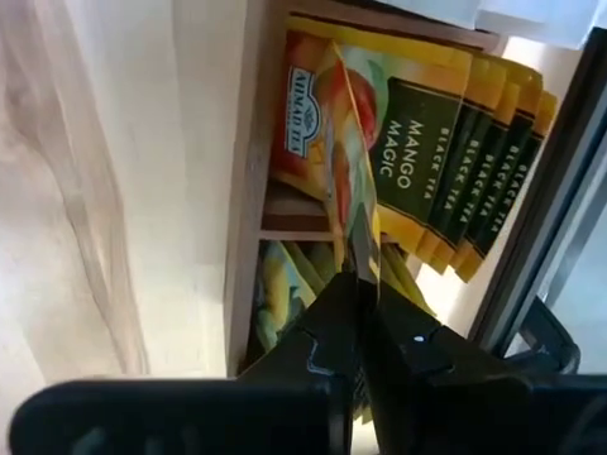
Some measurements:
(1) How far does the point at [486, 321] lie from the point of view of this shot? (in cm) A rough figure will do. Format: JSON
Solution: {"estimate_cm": 27}
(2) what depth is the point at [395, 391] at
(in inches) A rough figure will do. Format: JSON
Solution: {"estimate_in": 3}
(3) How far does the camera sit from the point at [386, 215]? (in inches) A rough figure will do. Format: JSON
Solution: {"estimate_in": 6}
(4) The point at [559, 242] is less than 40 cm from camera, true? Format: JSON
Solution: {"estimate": true}
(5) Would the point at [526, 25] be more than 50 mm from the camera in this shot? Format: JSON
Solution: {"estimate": true}
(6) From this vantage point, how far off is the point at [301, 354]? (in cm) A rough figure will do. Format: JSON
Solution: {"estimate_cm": 6}
